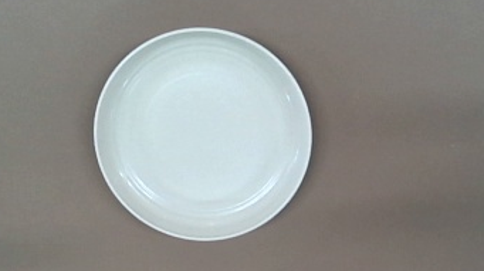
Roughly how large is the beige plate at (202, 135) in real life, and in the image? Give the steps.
Actual size ≈ 19.9 cm
Edge pixels: (92, 135), (311, 135)
Size in the image = 311 - 92 = 219 px
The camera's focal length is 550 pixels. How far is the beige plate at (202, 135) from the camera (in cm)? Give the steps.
Depth = focal length · actual size / size in the image = 550 · 19.9 / 219 = 50.0 cm
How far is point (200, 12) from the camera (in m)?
0.486
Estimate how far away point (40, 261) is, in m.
0.569
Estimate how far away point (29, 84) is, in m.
0.503
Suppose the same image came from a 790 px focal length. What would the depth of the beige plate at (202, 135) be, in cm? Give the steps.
Depth = focal length · actual size / size in the image = 790 · 19.9 / 219 = 71.8 cm
